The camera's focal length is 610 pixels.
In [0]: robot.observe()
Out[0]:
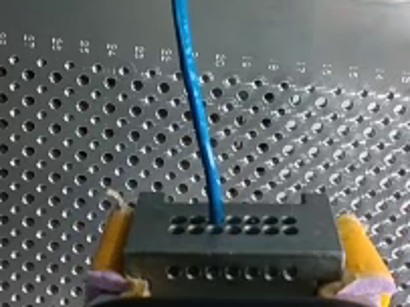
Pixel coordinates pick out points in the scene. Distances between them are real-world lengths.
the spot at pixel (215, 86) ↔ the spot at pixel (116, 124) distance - 0.08 m
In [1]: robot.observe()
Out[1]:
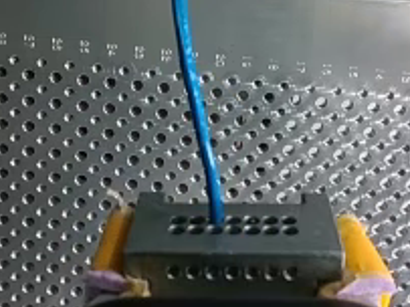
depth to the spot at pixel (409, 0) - 0.43 m
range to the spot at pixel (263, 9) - 0.43 m
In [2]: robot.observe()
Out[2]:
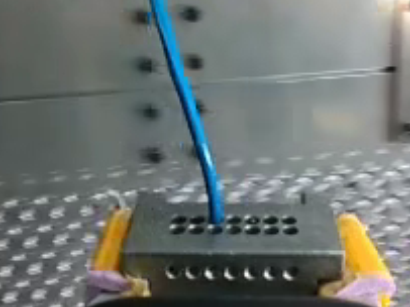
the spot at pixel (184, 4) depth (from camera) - 0.38 m
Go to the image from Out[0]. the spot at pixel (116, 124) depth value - 0.47 m
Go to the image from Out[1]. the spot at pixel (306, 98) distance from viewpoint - 0.45 m
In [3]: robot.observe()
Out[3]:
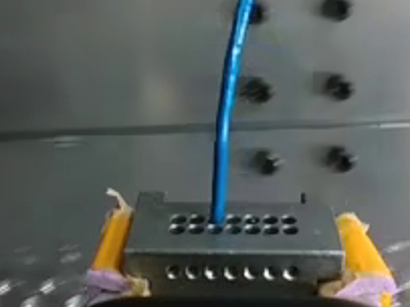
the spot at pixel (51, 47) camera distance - 0.23 m
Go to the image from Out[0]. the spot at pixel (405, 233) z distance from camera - 0.49 m
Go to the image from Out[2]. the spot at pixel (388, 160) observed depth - 0.41 m
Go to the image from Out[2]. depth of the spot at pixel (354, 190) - 0.42 m
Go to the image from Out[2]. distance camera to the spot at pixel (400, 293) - 0.44 m
